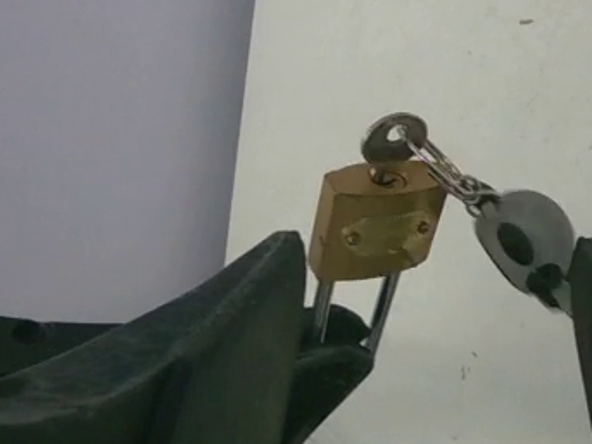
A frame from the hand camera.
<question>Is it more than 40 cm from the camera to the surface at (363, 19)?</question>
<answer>yes</answer>
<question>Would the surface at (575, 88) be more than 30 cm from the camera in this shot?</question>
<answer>yes</answer>
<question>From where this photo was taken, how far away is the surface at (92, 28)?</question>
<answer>roughly 77.0 cm</answer>
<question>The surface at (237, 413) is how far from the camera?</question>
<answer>roughly 10.8 cm</answer>
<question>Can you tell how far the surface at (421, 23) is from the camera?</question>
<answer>roughly 56.2 cm</answer>
